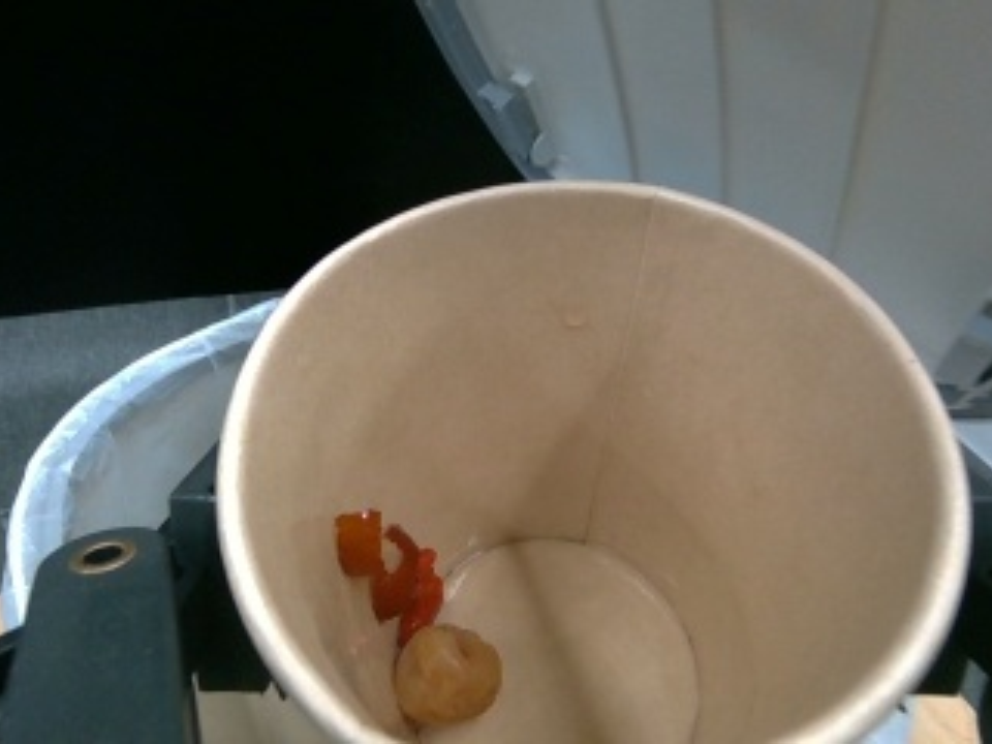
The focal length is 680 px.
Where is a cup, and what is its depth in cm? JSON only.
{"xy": [705, 385], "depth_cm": 11.0}
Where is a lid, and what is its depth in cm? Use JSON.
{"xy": [801, 141], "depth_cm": 14.8}
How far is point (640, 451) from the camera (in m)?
0.14
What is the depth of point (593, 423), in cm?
13.7
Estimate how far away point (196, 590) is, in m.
0.07
